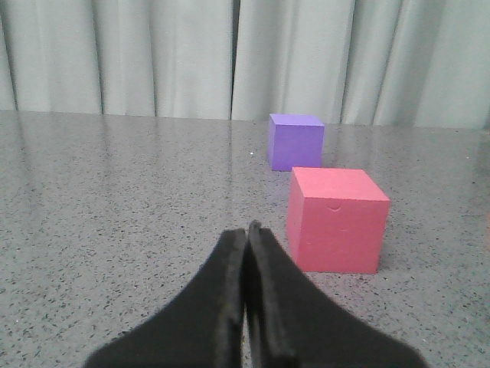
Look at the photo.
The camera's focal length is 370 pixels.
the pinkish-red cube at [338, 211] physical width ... 7.6 cm
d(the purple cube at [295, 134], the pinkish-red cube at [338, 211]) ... 20.7 cm
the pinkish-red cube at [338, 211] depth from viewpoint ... 25.9 cm
